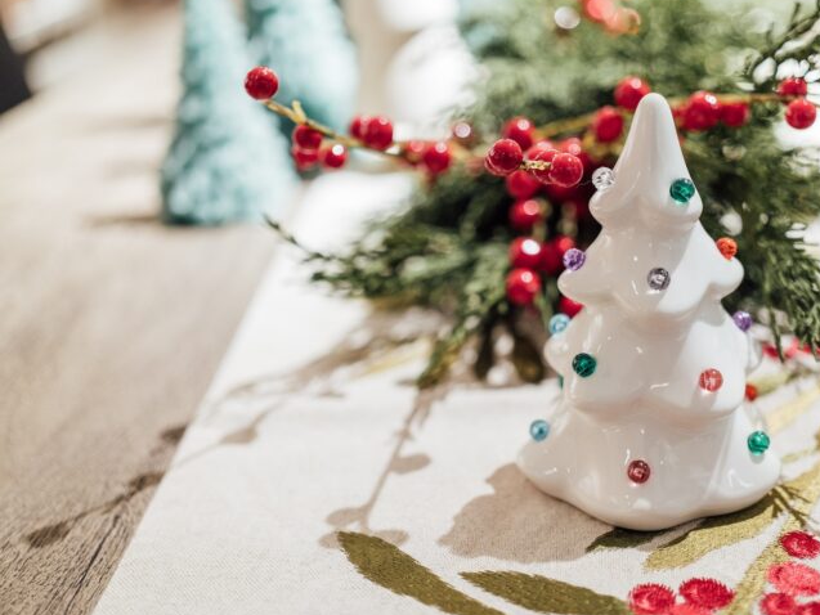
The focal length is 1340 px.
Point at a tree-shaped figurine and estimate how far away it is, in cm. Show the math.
Pixel: (650, 357)
Edges: (650, 94), (654, 526)
Apparent span = sqrt((654 - 650)^2 + (526 - 94)^2) = 432 px
Real span: about 14.7 cm
Distance from the camera = focal length * real span / apparent span = 1340 * 14.7 / 432 = 45.6 cm
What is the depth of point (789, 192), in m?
0.547
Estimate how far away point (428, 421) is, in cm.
53.7
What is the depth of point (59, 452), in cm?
53.5
